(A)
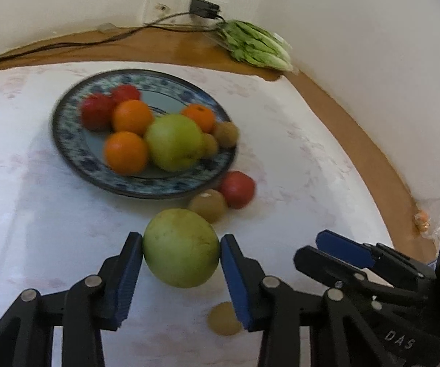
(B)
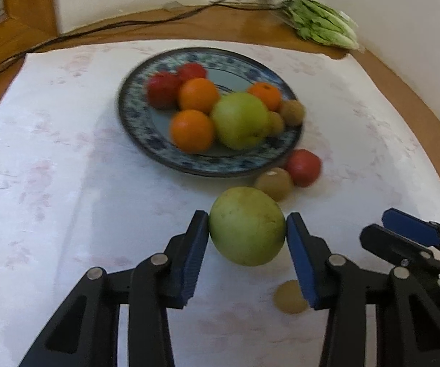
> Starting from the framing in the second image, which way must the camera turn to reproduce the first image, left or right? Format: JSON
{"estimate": "right"}
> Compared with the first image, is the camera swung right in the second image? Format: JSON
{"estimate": "no"}
